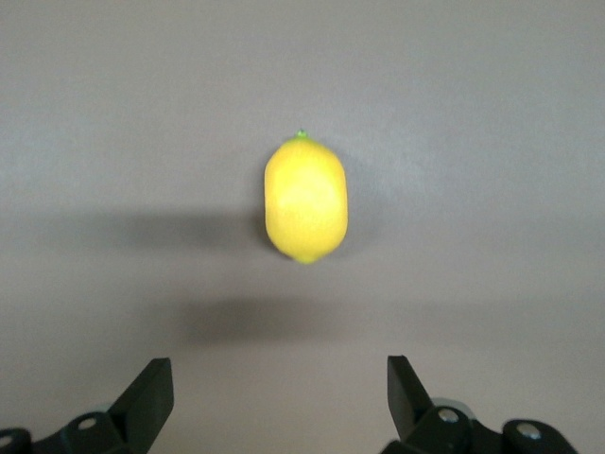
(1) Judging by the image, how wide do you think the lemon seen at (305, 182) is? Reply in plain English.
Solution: I'd estimate 2.0 inches.
